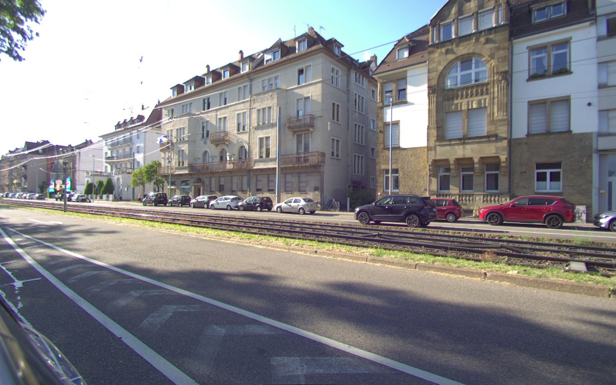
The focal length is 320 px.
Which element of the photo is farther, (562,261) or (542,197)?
(542,197)

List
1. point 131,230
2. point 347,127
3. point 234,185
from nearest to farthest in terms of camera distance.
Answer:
1. point 131,230
2. point 347,127
3. point 234,185

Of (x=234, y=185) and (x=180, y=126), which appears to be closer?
(x=234, y=185)

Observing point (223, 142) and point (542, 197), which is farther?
point (223, 142)

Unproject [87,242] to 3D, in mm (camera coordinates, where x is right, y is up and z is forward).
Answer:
(-6621, -1528, 9822)

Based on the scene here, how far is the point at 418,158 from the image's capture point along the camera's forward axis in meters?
25.4

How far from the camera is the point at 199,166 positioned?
43.5 m

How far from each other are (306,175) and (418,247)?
2326 cm

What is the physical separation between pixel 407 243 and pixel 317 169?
22.1 meters

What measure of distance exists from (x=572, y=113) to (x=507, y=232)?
11.6 metres

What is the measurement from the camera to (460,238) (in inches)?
468

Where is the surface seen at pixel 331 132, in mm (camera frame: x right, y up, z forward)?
(2897, 5860, 32972)

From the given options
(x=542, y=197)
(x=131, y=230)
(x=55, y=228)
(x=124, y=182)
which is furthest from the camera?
(x=124, y=182)

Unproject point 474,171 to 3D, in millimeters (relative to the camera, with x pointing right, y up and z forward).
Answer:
(12206, 1354, 22799)

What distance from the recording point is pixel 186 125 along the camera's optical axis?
4536cm

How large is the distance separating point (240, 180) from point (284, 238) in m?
29.0

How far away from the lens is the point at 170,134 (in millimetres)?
50162

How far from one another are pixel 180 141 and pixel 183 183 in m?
6.15

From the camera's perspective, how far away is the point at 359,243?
425 inches

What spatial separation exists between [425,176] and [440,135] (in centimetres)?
326

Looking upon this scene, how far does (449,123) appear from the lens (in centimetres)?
2335

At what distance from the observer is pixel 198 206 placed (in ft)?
121

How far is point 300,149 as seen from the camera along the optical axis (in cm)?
3353
